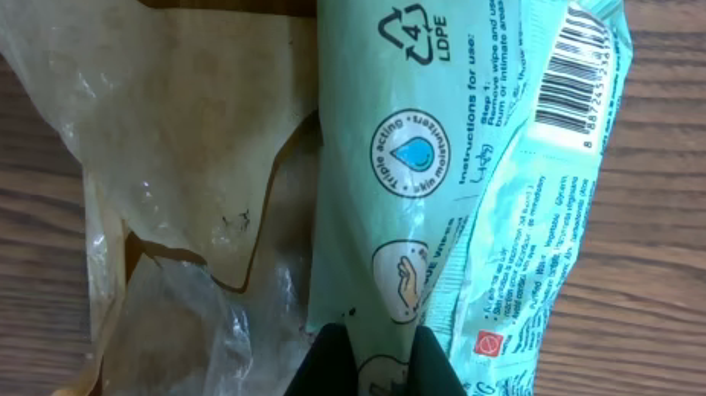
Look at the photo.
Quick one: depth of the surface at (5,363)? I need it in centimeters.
15.9 cm
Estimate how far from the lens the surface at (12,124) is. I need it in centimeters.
12.8 cm
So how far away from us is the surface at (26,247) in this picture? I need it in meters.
0.143 m
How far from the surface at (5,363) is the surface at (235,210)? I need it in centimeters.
9.4 cm
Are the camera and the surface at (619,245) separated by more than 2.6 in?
yes
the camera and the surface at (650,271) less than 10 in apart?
yes
